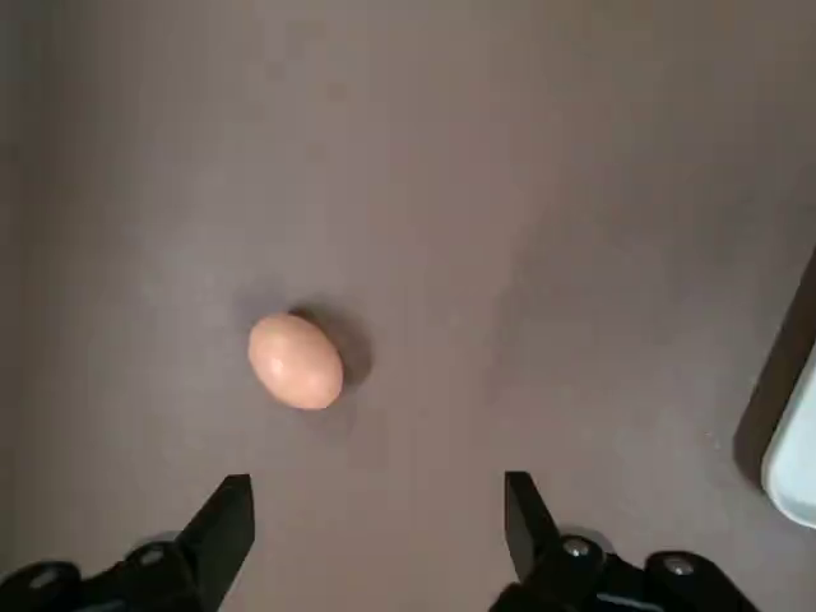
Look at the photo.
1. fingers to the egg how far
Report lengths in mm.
around 115 mm
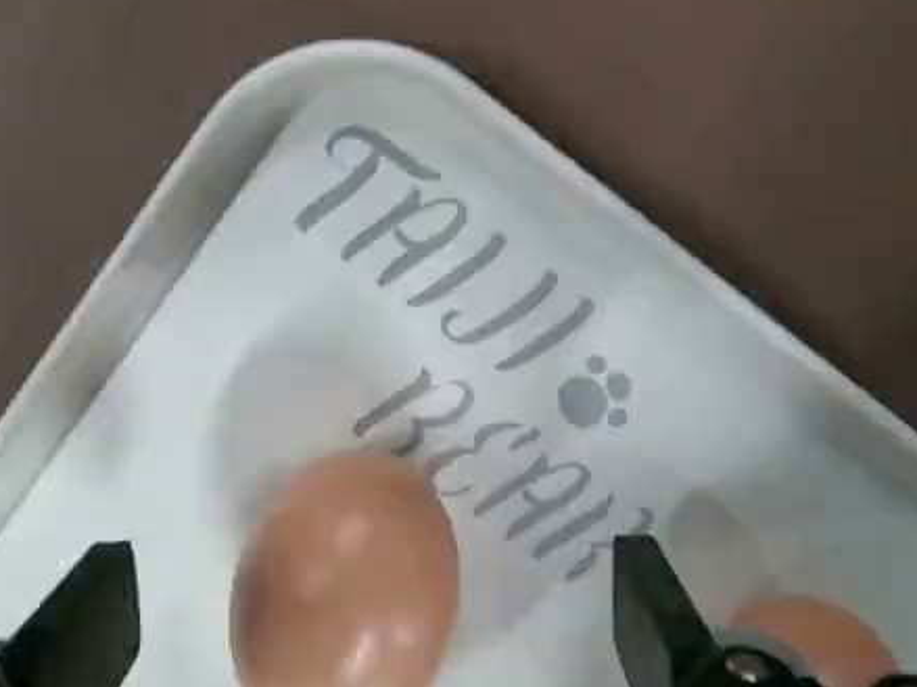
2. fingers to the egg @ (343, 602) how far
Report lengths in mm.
around 16 mm
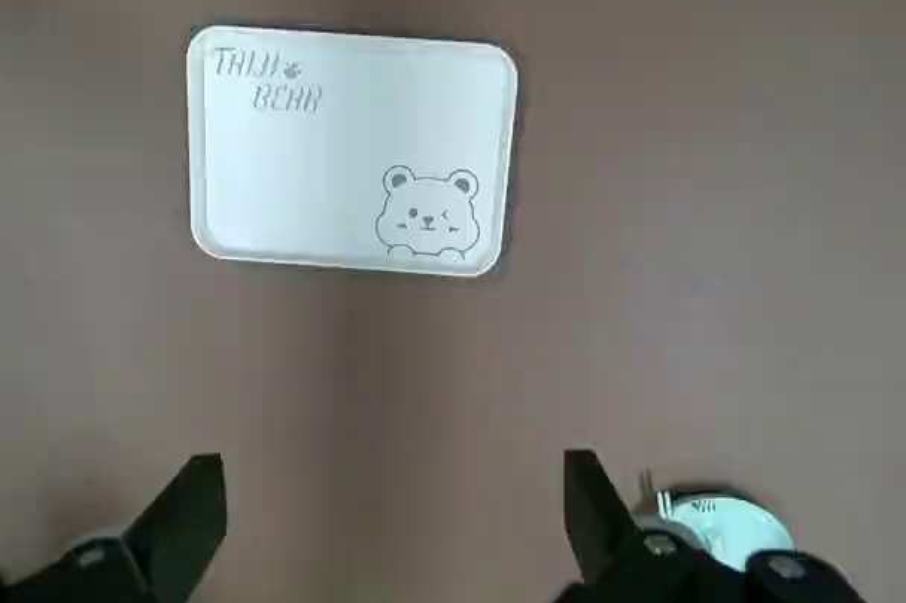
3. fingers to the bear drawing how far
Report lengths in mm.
around 427 mm
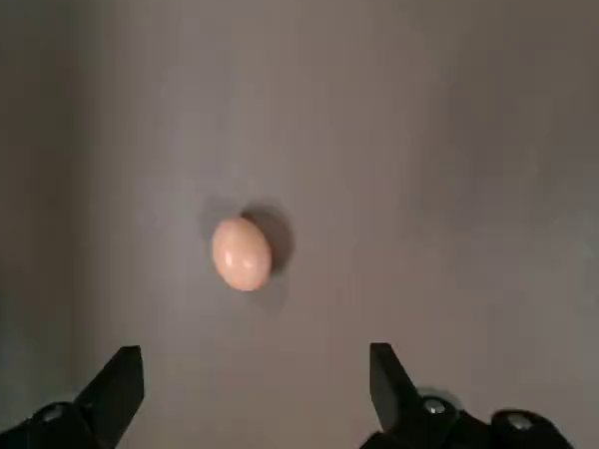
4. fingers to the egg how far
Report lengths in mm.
around 128 mm
